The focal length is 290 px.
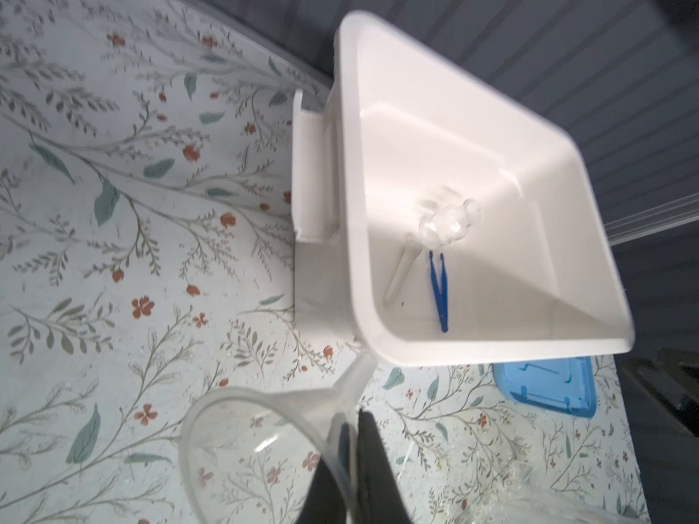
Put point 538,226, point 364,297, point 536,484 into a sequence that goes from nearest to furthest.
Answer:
point 364,297
point 538,226
point 536,484

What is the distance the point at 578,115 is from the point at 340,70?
1.559ft

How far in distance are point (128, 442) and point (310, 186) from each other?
0.224 m

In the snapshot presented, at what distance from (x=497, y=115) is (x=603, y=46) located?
0.224 m

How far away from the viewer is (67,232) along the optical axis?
0.238m

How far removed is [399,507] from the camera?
6.0 cm

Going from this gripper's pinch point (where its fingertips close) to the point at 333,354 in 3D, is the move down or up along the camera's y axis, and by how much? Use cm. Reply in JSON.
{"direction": "down", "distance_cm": 4.2}

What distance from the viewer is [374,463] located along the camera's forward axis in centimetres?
7.1

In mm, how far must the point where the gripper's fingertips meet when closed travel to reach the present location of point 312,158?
158

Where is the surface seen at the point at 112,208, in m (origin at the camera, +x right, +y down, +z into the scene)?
(-0.206, -0.043, 0.257)

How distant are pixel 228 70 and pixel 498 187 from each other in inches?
14.82

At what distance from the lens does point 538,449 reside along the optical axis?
426 mm

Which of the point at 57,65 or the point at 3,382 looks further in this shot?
the point at 57,65

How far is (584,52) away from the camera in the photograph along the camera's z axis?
0.388m

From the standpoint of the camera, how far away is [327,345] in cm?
31.6

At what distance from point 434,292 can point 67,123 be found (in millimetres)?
424

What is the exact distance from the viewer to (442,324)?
0.397 metres

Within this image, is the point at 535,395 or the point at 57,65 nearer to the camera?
the point at 57,65

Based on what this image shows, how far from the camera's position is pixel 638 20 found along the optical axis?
35.0 cm

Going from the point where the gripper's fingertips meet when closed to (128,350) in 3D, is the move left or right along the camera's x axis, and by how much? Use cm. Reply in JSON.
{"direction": "left", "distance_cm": 17.6}

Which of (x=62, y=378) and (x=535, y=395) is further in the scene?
(x=535, y=395)

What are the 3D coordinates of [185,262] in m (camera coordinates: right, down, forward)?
(-0.151, 0.000, 0.273)

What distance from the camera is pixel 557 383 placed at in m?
0.483

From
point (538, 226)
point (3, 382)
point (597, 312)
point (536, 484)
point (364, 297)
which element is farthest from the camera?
point (536, 484)

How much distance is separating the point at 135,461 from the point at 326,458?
23.3cm

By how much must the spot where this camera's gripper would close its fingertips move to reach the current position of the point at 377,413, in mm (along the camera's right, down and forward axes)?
(31, 105, 229)

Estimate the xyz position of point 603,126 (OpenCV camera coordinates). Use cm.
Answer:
(41.8, -20.8, 48.0)
